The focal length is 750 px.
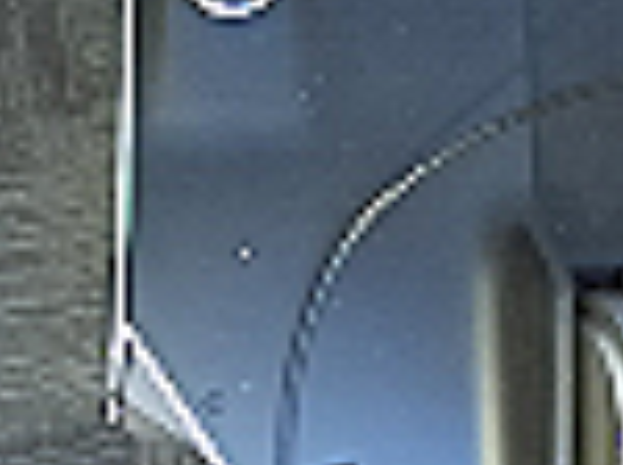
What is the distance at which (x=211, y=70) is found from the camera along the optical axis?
0.413 meters

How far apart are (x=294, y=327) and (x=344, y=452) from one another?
7.1 centimetres

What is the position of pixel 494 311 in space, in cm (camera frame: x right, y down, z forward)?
(10.3, 4.5, 41.3)

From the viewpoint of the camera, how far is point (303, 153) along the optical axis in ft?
1.362

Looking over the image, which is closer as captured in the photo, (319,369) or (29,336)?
(319,369)

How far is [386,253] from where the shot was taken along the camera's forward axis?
41.4 centimetres

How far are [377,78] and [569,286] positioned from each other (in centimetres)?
15.8

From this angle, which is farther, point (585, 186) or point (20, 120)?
point (20, 120)

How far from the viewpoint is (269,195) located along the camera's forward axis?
41.2cm

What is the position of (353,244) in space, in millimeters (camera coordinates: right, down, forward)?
(24, 7, 413)

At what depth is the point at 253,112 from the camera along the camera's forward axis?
1.358 ft

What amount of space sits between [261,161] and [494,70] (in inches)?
5.78

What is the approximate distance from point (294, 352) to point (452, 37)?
202 millimetres

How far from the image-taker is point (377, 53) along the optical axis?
0.423 m

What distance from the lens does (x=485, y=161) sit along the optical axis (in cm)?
42.4

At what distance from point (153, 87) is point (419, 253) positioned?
168 mm

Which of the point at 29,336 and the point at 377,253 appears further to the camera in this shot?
the point at 29,336

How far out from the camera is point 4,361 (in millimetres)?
685

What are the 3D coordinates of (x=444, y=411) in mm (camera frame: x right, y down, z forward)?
(74, 98, 409)

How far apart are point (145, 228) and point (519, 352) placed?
0.210 meters

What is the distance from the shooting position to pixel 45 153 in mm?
678
